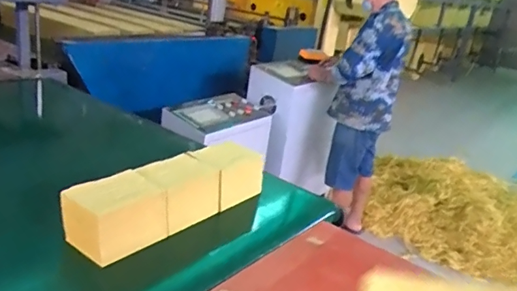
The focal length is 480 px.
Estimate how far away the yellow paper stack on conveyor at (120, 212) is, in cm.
94.4
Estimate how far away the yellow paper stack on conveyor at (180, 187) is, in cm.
105.8
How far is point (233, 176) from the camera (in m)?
1.133
